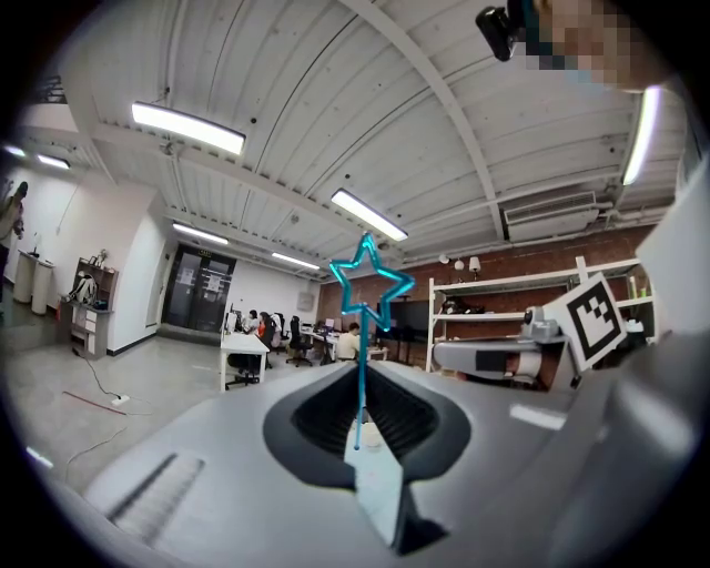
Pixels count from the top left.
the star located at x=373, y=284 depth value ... 4.25 metres.
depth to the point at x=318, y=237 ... 3.40 metres.
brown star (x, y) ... Can't see any brown star.
